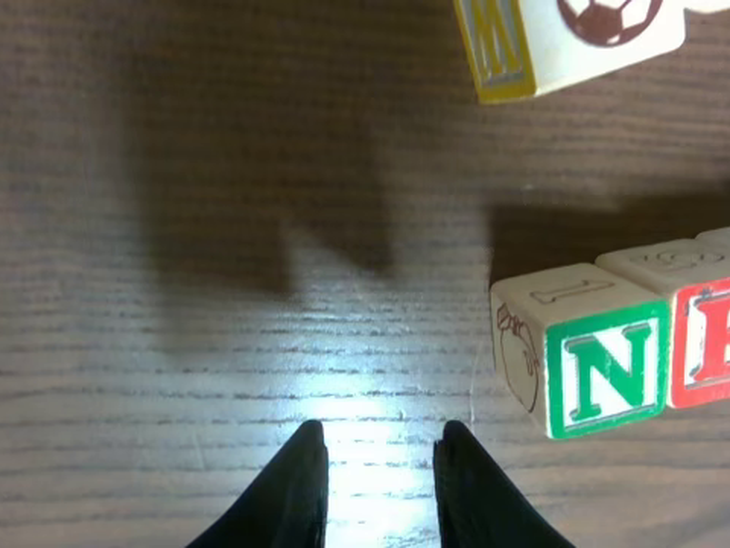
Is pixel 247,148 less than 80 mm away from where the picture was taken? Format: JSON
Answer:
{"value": false}
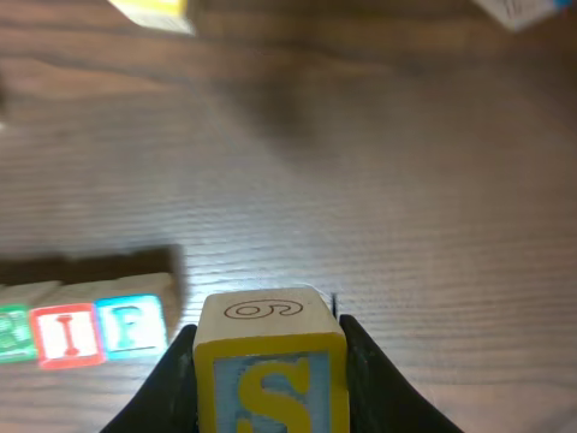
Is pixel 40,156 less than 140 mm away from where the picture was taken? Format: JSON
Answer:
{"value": false}
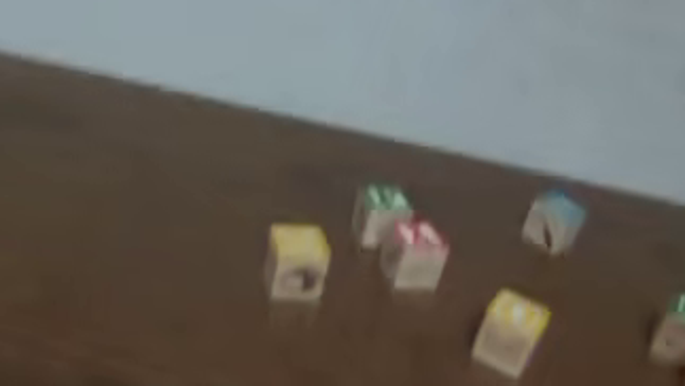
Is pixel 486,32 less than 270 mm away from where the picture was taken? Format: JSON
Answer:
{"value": false}
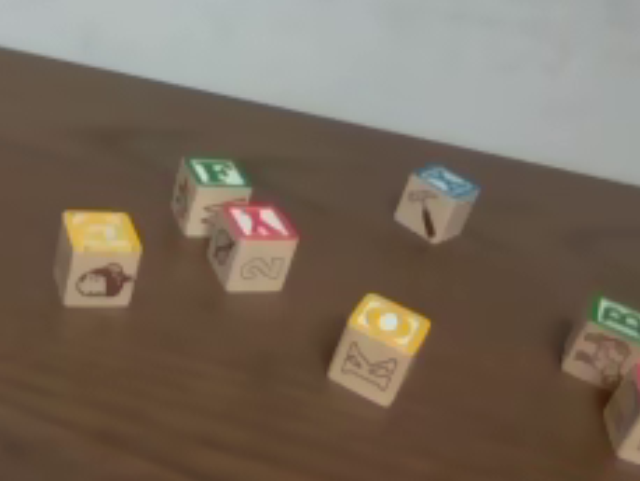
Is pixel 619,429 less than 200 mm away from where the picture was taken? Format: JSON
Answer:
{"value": false}
